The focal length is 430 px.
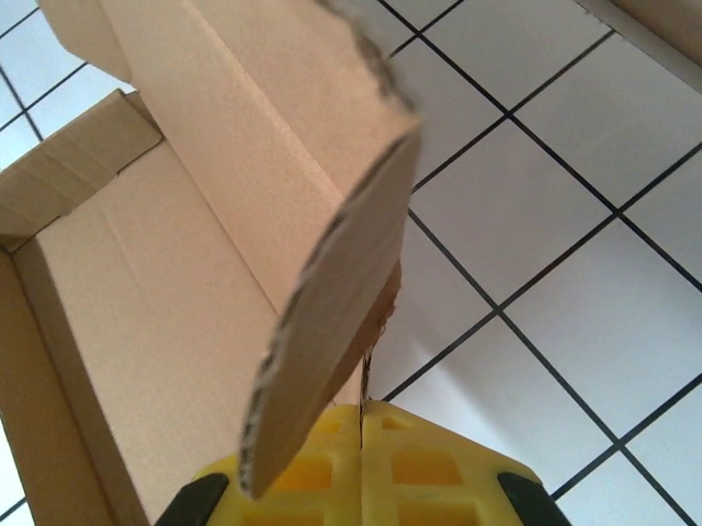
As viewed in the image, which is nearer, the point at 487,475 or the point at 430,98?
the point at 487,475

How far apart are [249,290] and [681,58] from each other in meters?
0.338

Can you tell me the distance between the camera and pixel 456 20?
33.5cm

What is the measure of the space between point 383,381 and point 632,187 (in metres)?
0.205

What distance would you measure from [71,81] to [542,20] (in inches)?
16.01

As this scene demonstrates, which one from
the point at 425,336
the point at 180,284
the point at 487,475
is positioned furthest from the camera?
the point at 180,284

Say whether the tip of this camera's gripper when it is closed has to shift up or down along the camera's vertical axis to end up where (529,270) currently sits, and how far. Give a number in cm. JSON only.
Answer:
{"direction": "up", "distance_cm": 3.3}

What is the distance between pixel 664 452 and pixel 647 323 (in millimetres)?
72

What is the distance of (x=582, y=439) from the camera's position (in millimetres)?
249

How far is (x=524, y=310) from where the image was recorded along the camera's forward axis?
10.74 inches

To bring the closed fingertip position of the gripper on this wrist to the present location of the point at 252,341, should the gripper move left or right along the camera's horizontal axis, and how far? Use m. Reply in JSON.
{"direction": "left", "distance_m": 0.068}

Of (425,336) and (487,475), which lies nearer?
(487,475)

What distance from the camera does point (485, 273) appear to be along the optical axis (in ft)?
0.929

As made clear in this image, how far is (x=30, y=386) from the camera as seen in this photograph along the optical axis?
290mm

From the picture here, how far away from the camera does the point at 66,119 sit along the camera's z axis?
0.384 meters

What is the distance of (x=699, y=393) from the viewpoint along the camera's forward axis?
0.244 metres

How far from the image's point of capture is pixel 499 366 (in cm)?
26.7

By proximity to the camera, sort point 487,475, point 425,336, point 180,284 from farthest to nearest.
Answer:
point 180,284 → point 425,336 → point 487,475

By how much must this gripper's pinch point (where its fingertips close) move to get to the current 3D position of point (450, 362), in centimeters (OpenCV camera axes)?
(6.1, 2.5, 18.0)

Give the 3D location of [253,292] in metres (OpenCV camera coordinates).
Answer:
(-0.067, 0.017, 0.302)

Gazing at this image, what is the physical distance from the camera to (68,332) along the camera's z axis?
0.322 metres

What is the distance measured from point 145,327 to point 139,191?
0.362ft

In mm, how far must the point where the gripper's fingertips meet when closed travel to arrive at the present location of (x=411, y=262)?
208

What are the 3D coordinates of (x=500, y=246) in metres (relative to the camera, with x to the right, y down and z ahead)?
(0.099, -0.014, 0.286)

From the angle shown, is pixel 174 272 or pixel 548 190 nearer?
pixel 548 190

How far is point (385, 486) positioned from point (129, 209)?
341mm

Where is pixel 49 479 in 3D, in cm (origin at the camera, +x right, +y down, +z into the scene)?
(-18.4, 12.9, 26.2)
